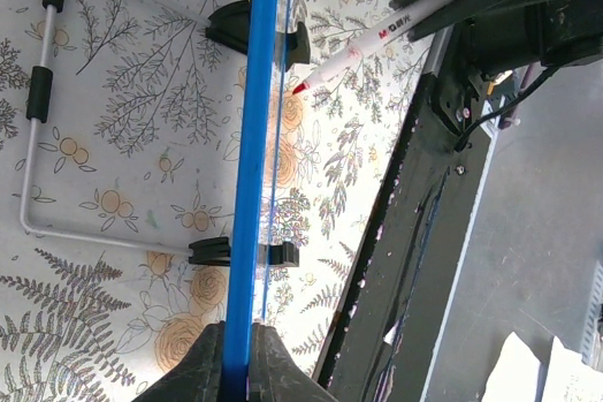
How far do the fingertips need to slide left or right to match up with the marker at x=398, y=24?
Right by 0.068 m
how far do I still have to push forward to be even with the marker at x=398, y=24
Roughly 0.144 m
